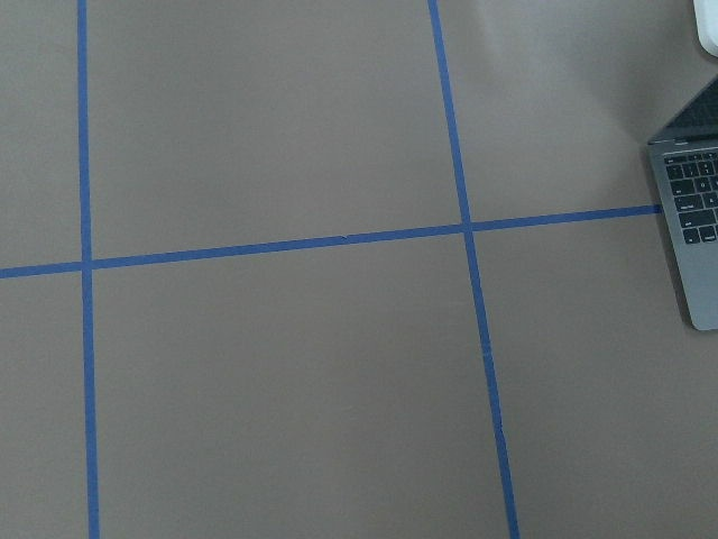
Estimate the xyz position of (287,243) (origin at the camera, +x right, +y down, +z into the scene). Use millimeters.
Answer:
(-76, -30, 555)

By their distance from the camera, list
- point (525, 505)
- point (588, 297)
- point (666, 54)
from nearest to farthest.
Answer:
point (525, 505)
point (588, 297)
point (666, 54)

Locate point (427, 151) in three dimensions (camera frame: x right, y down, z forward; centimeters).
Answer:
(7.7, -13.4, 58.0)

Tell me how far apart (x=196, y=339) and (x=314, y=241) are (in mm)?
158

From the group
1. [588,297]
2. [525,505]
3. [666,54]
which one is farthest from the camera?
[666,54]

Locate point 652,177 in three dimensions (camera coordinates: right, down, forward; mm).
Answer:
(332, -106, 588)

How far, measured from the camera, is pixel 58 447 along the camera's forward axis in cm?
50.9

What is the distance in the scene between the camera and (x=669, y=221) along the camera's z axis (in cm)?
57.2

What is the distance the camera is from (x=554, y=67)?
1.985 feet

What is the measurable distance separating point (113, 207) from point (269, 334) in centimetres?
21.5

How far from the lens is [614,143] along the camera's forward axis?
59.3 cm

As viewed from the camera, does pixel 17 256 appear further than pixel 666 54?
No

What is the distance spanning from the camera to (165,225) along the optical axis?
21.71 inches

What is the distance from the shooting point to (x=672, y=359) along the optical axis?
0.55 meters

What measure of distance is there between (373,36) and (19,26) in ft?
1.31

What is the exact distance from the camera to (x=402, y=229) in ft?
1.85

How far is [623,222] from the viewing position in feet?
1.89

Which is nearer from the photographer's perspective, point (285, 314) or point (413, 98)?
point (285, 314)

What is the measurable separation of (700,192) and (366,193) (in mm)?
374

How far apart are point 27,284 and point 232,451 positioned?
0.27 meters

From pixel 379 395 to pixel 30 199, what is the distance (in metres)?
0.42

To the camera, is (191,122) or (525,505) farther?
(191,122)

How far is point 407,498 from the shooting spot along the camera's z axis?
516mm
